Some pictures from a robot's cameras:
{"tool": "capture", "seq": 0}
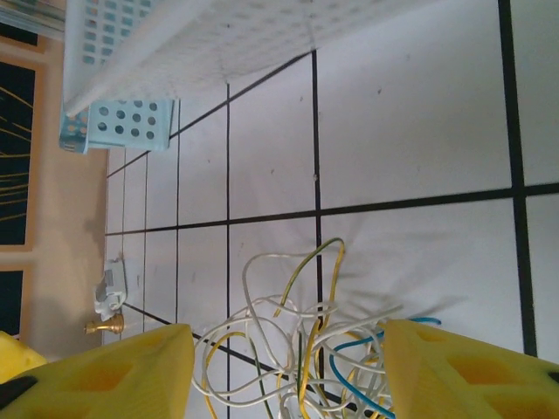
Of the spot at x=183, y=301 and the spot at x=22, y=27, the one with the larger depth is the spot at x=22, y=27.
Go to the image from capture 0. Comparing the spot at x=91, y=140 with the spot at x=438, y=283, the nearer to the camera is the spot at x=438, y=283.
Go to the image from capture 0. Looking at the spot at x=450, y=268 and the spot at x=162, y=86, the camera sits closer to the spot at x=450, y=268.
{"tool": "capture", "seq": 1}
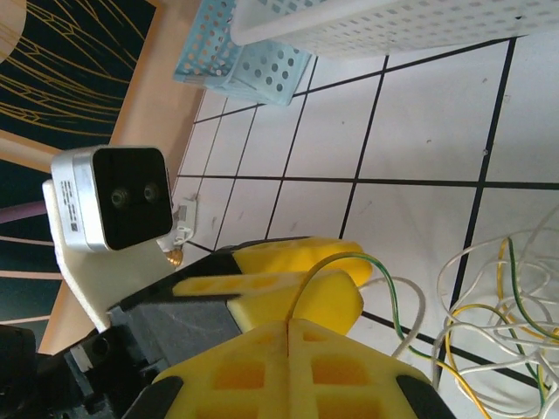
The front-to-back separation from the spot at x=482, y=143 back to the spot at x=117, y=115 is 40 centimetres.
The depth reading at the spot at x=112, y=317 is 13 centimetres.
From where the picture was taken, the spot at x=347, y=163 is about 30 centimetres away.
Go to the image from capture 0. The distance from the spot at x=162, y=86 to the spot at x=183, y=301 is 20 centimetres.
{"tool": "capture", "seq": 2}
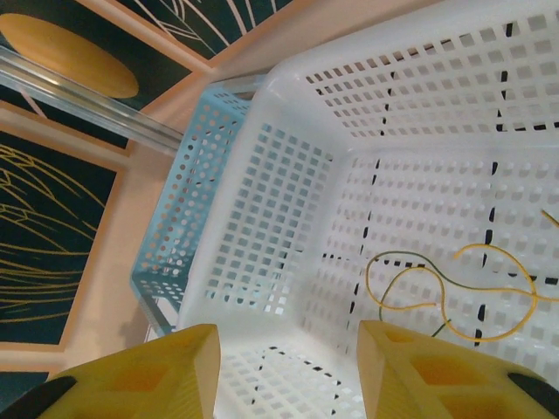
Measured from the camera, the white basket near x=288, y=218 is 33 centimetres away.
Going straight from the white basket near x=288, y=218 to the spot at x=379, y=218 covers 8 centimetres.
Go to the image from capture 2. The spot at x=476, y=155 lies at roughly 25 centimetres from the camera.
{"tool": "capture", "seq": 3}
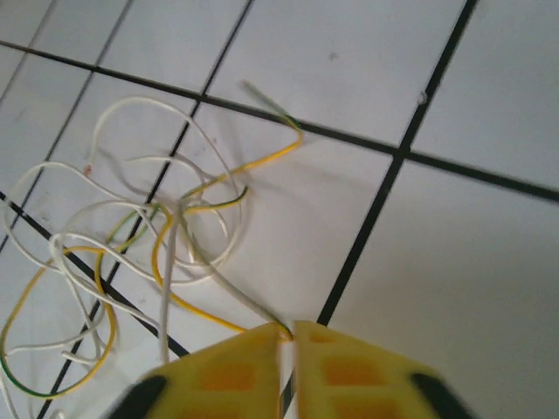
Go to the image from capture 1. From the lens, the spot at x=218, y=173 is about 49 centimetres away.
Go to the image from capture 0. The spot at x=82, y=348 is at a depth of 62 centimetres.
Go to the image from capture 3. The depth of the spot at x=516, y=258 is 9 centimetres.
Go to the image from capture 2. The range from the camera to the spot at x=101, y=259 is 61 centimetres.
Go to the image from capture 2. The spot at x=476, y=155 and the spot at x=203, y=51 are 31 centimetres apart.
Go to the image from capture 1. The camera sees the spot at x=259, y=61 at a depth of 35 centimetres.
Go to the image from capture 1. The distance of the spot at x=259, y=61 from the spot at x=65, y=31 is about 41 centimetres.
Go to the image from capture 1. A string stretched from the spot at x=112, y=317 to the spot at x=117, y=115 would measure 58 centimetres.
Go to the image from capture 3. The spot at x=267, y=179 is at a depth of 14 centimetres.
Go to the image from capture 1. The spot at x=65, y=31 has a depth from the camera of 56 centimetres.
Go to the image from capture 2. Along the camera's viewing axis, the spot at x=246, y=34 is 35 centimetres out.
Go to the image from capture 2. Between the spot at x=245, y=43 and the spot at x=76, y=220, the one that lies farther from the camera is the spot at x=76, y=220.
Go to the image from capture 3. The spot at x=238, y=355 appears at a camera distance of 7 centimetres.
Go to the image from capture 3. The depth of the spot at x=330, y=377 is 7 centimetres.
